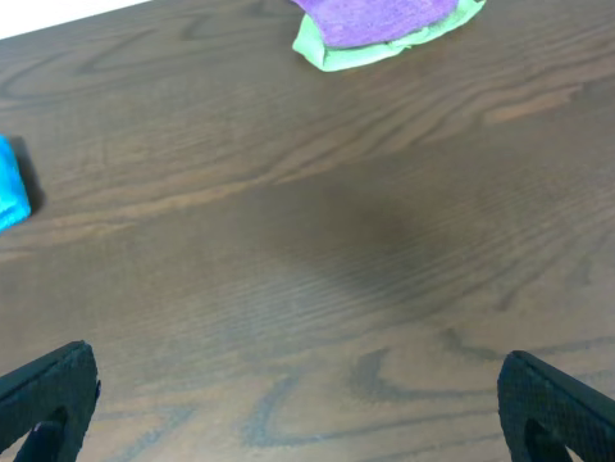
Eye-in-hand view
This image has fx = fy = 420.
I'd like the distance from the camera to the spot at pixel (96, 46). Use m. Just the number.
0.521
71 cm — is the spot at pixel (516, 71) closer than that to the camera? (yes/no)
yes
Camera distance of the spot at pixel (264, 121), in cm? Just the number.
45.0
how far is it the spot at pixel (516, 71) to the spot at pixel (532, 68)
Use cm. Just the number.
1.7
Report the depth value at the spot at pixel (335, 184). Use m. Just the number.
0.410
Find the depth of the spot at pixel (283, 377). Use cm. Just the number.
33.2
